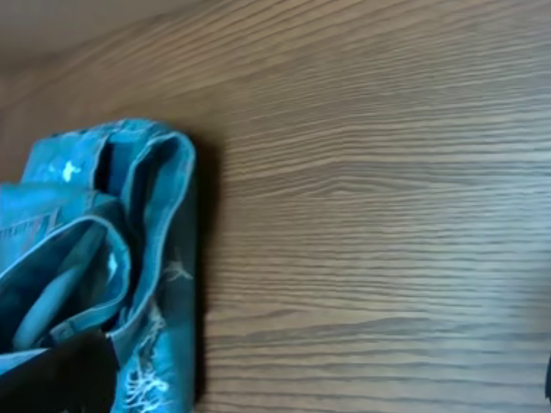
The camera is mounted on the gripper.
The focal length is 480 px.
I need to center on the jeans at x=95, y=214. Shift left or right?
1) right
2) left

2) left

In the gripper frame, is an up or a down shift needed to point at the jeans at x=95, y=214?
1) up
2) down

2) down

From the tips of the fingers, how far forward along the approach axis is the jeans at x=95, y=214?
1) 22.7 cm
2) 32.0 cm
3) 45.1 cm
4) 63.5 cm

1) 22.7 cm

